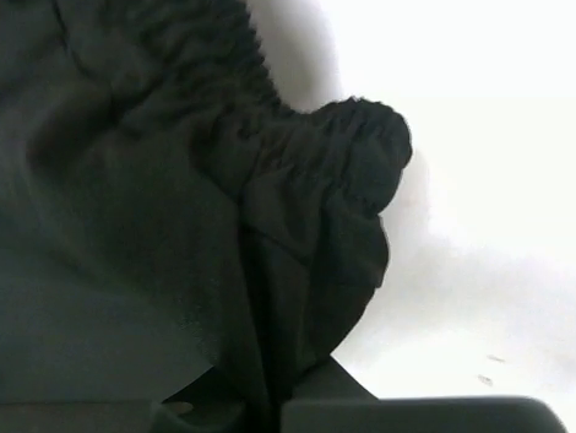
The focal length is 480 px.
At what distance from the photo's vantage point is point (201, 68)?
155mm

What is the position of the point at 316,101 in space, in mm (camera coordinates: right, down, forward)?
(10, -41, 174)

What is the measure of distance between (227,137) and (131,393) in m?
0.111

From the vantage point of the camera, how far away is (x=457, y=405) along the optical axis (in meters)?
0.032

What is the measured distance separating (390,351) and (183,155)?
0.114 m

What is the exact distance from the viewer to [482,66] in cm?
14.8

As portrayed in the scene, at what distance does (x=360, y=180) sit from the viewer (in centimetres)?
13.6

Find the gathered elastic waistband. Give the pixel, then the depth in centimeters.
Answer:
(325,161), 13.6 centimeters

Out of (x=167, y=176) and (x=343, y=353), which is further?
(x=343, y=353)

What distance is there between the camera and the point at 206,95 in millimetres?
152

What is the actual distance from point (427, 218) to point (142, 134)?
98mm

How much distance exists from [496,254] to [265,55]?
10.7 centimetres

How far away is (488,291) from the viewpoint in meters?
0.167

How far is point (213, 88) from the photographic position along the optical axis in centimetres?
15.4

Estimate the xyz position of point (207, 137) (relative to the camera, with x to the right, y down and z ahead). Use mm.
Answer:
(-24, -23, 146)

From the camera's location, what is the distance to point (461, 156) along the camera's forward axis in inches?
6.20
